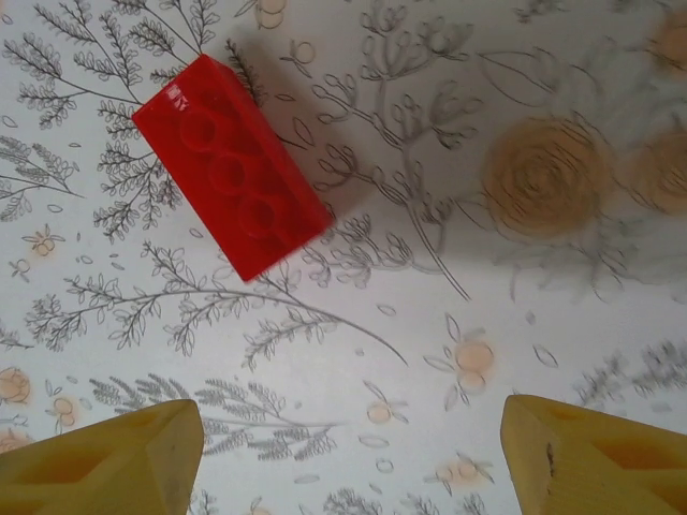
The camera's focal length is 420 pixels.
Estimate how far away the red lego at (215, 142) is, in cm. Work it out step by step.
Real size ≈ 6.3 cm
Endpoints: (173, 81), (290, 252)
Size in pixels = sqrt((290 - 173)^2 + (252 - 81)^2) = 207 px
Distance from the camera = focal length * real size / size in pixels = 420 * 6.3 / 207 = 12.8 cm
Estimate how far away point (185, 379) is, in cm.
17.1
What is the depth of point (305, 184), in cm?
14.2
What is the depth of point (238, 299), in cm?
16.1
